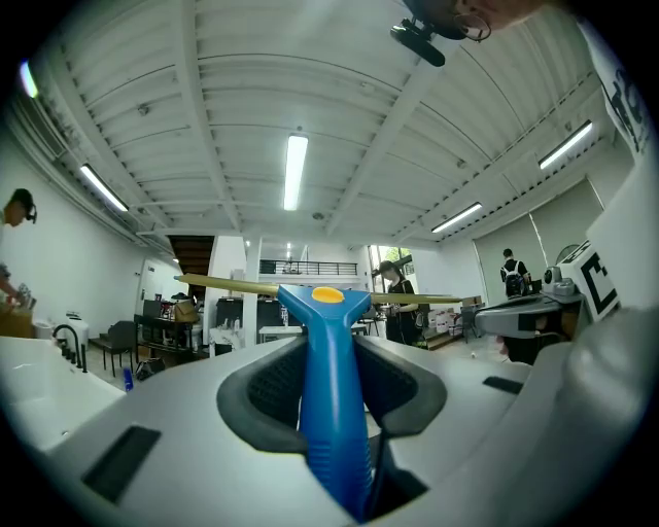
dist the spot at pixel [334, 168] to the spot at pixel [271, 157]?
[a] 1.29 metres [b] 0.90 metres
[b]
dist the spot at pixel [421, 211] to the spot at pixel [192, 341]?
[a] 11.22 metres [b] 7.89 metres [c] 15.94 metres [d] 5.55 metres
[d]
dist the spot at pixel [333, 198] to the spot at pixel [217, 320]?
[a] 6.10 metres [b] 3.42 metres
[b]
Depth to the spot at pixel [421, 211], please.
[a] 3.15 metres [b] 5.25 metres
[a]
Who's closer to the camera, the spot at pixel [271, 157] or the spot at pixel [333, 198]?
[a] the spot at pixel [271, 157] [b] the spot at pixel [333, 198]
[a]
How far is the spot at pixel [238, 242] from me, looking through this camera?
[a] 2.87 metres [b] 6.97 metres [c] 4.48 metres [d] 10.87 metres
[c]
